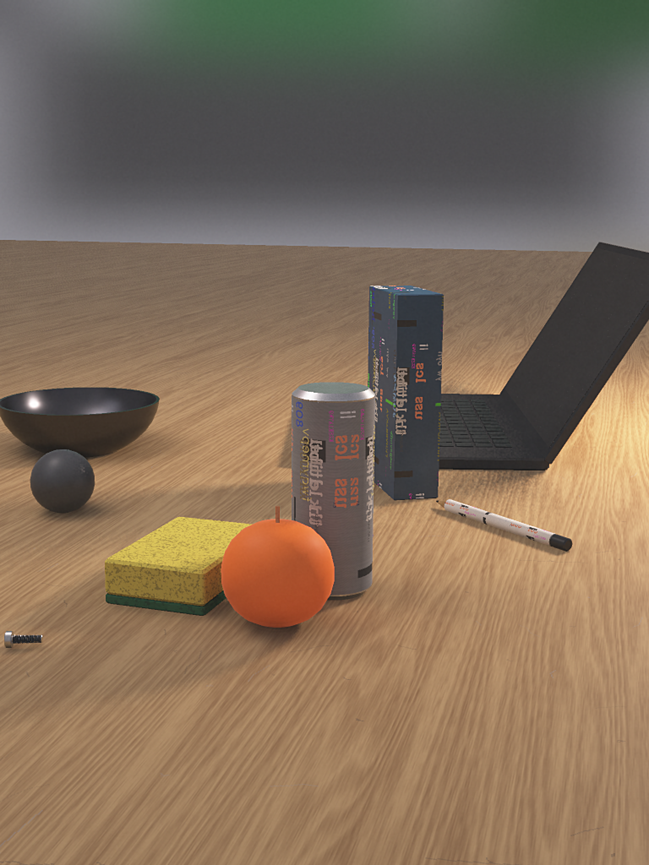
1. I want to know how far the bolt at pixel (20, 639) is from the bowl at pixel (79, 428). Give it in mm. Format: JSON
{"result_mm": 447}
2. At what distance from the camera does the ball at pixel (62, 481) appear? Give it in mm. Format: JSON
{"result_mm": 919}
3. Need depth of the bowl at pixel (79, 428) from the camera. Give it in mm. Format: JSON
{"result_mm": 1093}
4. Of pixel (499, 396) and pixel (638, 318), which one is farther from the camera? Format: JSON
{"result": "pixel (499, 396)"}
5. Please determine how far apart the ball at pixel (62, 481) and the sponge at pixel (172, 567) are. Give it in mm. Format: JSON
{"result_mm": 232}
